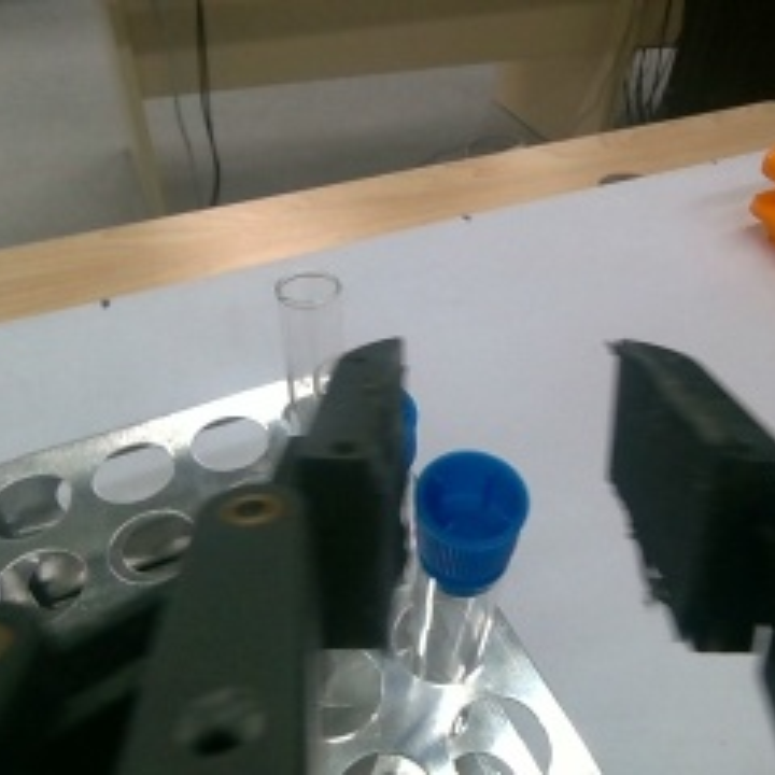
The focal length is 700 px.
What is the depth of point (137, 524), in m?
0.157
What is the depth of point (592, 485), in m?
0.269
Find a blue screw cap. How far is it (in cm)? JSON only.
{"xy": [469, 489], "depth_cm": 9.0}
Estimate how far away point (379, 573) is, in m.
0.081
